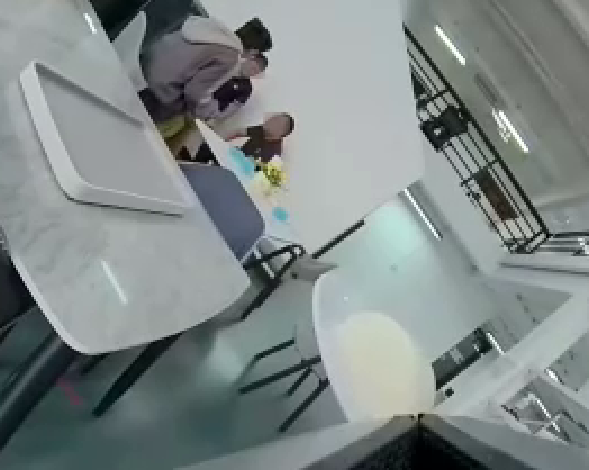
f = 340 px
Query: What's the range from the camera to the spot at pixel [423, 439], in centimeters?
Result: 9 centimeters
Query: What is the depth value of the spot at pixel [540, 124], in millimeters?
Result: 4774 millimeters
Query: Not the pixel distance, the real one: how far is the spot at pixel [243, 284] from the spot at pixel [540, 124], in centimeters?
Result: 622 centimeters
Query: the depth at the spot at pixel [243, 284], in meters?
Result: 0.87 meters
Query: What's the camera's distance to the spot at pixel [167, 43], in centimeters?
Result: 169 centimeters
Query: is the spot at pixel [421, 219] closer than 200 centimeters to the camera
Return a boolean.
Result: false
